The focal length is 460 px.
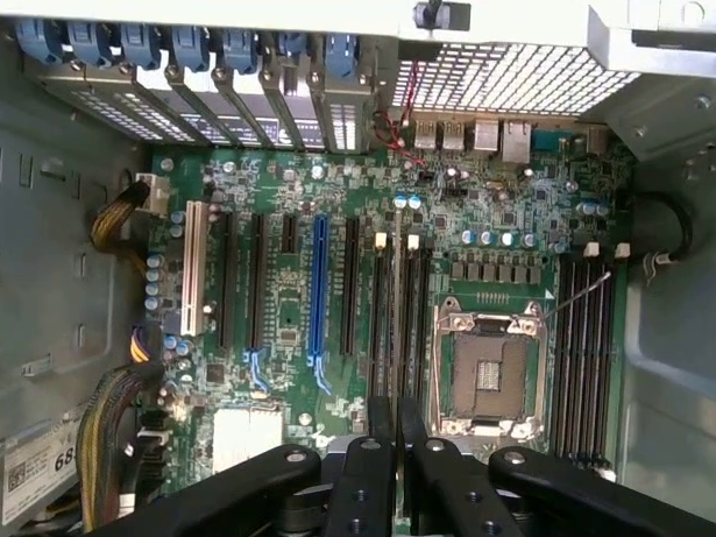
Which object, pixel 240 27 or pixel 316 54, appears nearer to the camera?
pixel 240 27

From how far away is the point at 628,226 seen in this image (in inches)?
12.11

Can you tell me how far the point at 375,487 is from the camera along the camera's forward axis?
0.284ft

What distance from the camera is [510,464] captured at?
0.322ft

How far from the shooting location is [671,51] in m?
0.171

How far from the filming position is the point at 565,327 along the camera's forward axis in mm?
305

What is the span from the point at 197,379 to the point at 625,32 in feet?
0.979

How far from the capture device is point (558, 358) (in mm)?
305

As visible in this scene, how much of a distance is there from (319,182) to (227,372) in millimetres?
141

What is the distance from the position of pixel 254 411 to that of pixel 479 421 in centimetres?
15.0

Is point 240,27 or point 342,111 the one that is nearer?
point 240,27

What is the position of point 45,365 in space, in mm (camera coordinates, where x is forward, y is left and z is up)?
(221, 153, -47)

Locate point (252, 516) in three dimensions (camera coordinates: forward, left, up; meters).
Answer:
(0.087, 0.020, -0.048)

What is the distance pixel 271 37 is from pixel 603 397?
0.967ft

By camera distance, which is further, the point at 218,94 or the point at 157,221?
the point at 157,221

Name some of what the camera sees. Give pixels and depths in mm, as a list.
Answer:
- socket (488, 371): 306 mm

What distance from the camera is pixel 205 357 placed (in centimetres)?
30.7

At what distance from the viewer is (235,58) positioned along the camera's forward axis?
18.4 cm
